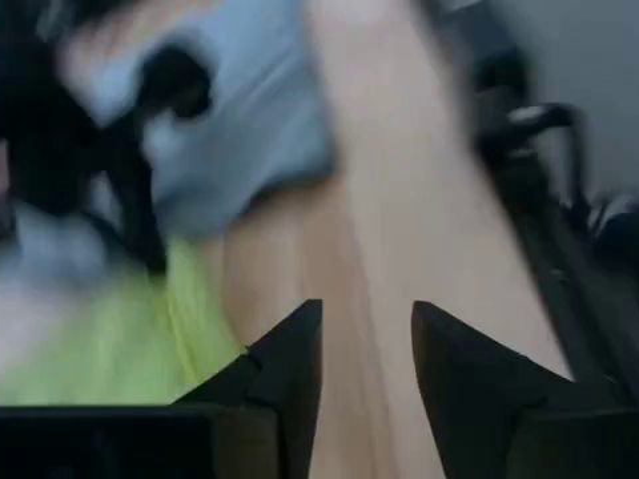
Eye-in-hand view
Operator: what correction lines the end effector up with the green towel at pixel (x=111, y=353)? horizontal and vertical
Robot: left 5 inches, down 3 inches
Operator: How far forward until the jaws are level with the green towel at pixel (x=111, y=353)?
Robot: 4 inches
